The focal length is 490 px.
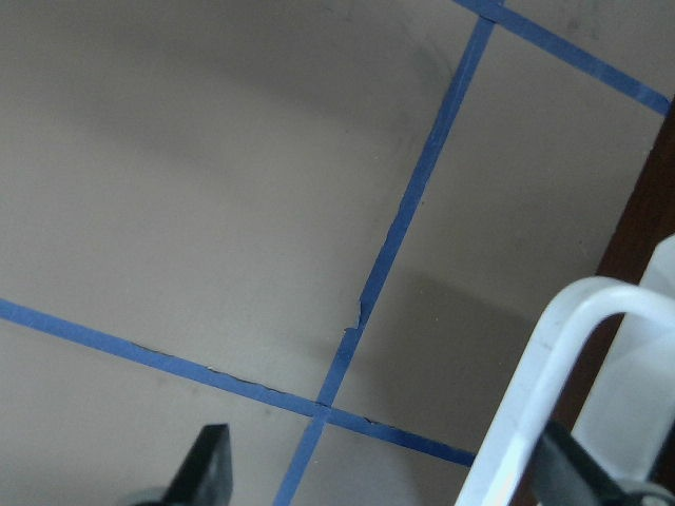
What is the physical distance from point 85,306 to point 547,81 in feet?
0.925

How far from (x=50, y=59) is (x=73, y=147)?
0.043 metres

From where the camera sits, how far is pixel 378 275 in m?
0.280

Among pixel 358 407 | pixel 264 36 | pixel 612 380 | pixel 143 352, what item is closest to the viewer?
pixel 612 380

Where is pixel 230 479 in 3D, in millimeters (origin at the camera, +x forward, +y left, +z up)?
(146, 34, -69)

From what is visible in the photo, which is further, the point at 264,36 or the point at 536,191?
the point at 536,191

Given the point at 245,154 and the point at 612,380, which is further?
the point at 245,154

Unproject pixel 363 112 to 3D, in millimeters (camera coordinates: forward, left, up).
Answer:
(262, -11, 74)

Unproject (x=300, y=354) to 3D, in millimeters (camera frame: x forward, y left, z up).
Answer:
(282, 25, -61)

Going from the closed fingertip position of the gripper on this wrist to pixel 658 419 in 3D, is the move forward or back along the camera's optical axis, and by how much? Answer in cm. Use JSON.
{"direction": "forward", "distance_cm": 2.1}

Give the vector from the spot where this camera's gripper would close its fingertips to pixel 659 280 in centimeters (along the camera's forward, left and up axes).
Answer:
(2.2, -10.8, 4.8)

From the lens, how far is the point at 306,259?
272 millimetres

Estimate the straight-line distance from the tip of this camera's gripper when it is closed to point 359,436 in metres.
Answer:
0.147

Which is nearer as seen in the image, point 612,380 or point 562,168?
point 612,380

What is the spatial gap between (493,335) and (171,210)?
20.0 centimetres

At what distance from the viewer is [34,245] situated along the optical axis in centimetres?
25.1

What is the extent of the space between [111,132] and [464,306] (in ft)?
0.709

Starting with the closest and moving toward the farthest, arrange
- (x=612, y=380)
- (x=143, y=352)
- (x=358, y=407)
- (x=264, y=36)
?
(x=612, y=380), (x=264, y=36), (x=143, y=352), (x=358, y=407)

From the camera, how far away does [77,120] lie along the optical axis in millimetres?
243

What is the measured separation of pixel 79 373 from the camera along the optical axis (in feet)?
0.871

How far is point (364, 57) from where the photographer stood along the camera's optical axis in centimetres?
25.7

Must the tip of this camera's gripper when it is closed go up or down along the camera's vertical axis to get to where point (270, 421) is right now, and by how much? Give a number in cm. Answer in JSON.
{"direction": "down", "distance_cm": 4.1}

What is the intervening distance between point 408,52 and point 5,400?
0.942 ft

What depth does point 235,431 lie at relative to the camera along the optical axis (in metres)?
0.284

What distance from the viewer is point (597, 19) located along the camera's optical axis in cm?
27.2

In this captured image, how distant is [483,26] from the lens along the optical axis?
26.3cm

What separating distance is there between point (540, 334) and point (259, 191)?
0.161 meters
